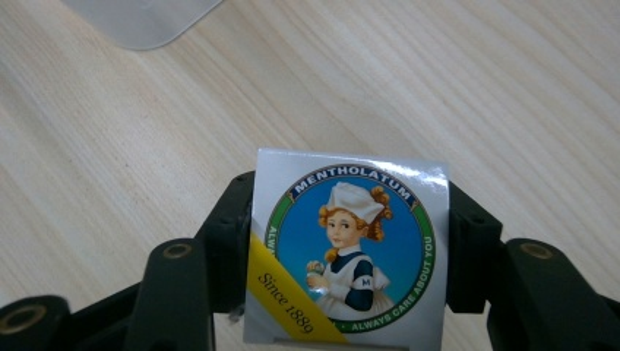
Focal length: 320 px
### Which lies at the greater depth: pixel (587, 326) or the small white Mentholatum box @ (348, 253)?
the small white Mentholatum box @ (348, 253)

### How far from the small white Mentholatum box @ (348, 253) is pixel (313, 331) in inches?
0.8 in

### How much distance separates the camera from pixel (92, 120) in inches?
6.3 in

### What depth would a depth sensor at the camera report for pixel (313, 331) in inches?
2.9 in

### pixel (313, 247) vs pixel (190, 164), which is further away
pixel (190, 164)

### Could you estimate how far pixel (471, 278) is from the camera in inches?
2.9 in

### Let me check the distance from pixel (92, 120) to pixel (471, 278). Use inches.
7.0 in

